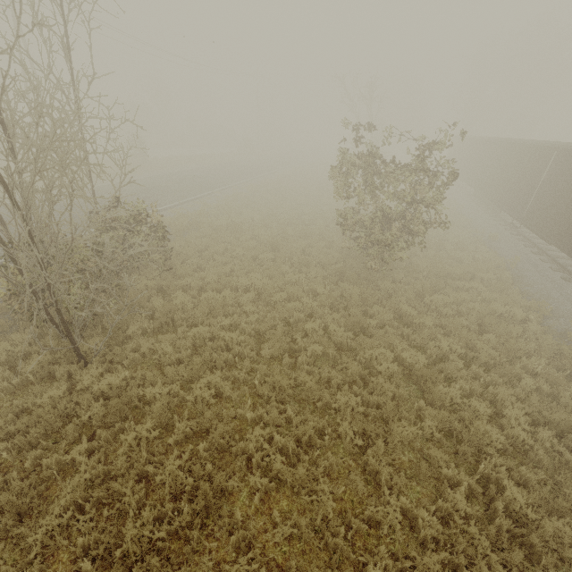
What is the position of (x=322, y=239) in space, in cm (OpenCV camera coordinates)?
(183, -233, 1446)

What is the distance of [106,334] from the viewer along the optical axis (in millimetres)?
7383

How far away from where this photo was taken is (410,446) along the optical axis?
589 cm

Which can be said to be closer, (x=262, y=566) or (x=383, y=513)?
(x=262, y=566)

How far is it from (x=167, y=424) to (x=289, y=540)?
121 inches

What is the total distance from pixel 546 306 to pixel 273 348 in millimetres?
9749

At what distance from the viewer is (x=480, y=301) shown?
1080 cm

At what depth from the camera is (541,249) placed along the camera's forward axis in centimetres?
1478

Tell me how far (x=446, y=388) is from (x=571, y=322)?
609 centimetres

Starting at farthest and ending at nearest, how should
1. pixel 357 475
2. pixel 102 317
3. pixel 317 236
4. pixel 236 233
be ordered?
pixel 317 236, pixel 236 233, pixel 102 317, pixel 357 475

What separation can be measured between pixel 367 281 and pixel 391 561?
8.83 m

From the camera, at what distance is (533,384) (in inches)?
291

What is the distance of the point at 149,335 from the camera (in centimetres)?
814

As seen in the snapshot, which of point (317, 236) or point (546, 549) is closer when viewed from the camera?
point (546, 549)

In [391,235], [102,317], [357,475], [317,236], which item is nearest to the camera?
[357,475]

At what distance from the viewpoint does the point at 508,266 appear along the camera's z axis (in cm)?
1352

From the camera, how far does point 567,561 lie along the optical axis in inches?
168

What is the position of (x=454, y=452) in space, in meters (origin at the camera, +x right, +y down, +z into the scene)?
(3.45, 3.41, 5.85)

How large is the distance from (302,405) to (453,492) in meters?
3.13

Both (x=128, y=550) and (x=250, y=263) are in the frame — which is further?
(x=250, y=263)

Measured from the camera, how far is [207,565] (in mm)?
4008
